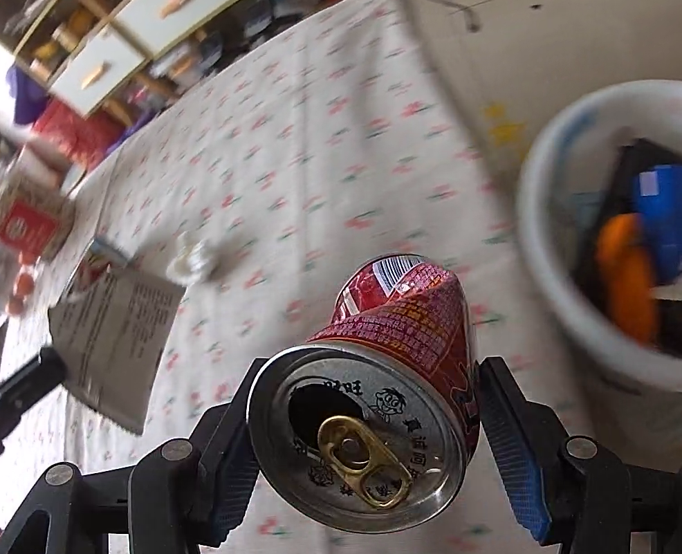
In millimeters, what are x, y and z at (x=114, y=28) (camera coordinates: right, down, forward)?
(-706, -732, 993)

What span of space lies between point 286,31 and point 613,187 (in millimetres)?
361

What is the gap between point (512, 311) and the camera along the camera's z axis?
0.606ft

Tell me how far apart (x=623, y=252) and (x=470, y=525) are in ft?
0.487

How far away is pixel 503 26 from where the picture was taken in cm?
68.9

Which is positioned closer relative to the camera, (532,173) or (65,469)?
(65,469)

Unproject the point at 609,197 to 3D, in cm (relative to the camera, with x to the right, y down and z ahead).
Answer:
(15.8, -4.6, 21.3)

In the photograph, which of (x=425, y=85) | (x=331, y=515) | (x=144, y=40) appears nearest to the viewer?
(x=331, y=515)

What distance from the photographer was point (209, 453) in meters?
0.080

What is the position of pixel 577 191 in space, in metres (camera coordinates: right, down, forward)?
(0.152, -0.054, 0.242)

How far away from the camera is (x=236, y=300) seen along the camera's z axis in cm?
27.7

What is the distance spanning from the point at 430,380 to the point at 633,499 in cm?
4.8

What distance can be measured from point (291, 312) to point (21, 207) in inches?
18.20

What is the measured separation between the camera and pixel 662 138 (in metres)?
0.216

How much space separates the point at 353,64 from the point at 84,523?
0.346 m

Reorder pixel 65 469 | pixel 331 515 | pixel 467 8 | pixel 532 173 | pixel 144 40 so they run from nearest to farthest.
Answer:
pixel 65 469, pixel 331 515, pixel 532 173, pixel 467 8, pixel 144 40

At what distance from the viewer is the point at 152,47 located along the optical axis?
3.589 feet

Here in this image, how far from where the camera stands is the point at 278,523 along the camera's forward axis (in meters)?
0.196

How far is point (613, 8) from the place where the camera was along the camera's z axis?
57.1 centimetres

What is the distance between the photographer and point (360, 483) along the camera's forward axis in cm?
8.6

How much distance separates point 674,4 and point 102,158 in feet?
6.175

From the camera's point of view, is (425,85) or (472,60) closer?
(425,85)

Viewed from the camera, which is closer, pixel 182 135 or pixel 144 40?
pixel 182 135
